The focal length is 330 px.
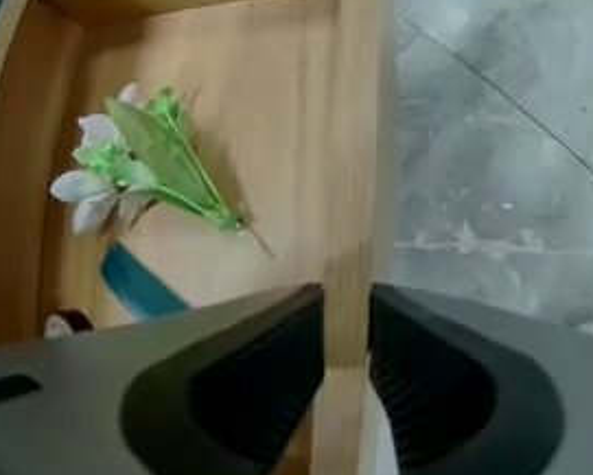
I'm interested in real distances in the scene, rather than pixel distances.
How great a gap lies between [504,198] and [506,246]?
6.2cm

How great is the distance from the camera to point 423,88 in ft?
1.387

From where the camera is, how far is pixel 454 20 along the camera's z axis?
38.1 centimetres

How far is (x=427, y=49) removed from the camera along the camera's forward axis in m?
0.412

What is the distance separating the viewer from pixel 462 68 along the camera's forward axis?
384 mm

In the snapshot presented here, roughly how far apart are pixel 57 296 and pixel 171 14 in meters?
0.228

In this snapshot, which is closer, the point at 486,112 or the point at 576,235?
the point at 576,235

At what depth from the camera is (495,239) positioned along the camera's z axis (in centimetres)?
38.7

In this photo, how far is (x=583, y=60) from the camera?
285 mm

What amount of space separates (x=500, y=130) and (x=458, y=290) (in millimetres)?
220

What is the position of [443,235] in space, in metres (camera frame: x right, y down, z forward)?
(0.194, 0.004, 0.427)

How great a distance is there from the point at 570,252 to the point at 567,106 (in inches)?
7.33

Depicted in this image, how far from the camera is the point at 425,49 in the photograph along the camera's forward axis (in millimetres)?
413

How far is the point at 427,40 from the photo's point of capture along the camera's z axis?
41.0 centimetres

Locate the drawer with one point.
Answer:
(357, 60)

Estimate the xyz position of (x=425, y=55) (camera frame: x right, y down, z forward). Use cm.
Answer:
(19.2, -26.3, 41.5)
